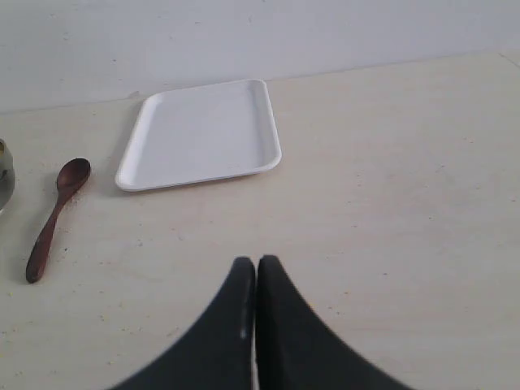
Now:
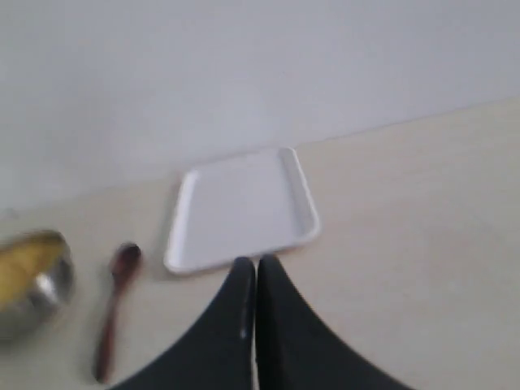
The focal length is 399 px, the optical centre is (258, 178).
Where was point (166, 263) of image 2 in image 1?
[117, 181]
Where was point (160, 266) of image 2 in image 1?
[111, 183]
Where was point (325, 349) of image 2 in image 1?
on the gripper
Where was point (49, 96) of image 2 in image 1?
out of view
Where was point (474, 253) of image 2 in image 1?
[427, 193]
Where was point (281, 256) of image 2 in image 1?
[238, 182]
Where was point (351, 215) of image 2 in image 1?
[313, 150]
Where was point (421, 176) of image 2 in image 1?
[388, 120]
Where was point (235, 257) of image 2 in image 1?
[190, 179]
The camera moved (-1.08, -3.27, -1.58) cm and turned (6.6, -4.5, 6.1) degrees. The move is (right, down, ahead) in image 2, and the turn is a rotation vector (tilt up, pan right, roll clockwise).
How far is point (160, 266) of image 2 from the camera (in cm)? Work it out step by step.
In image 1: (111, 183)
Lens distortion: small
Without the rotation = (111, 183) rotated by (-6.6, 4.5, -6.1) degrees = (148, 242)
Parallax in y = 242 - 266 = -24 px
Pixels from centre = 242 - 178 = 64 px
Depth = (focal length * move down - pixels from centre * move ahead) / parallax = (399 * (-3.27) - 64 * (-1.58)) / (-24) = (-1304.73 - (-101.12)) / (-24) = -1203.61 / (-24) = 50.2 cm
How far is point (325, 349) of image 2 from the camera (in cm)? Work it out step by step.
In image 1: it moves with the camera, so can't triangulate
Estimated depth: about 7.1 cm
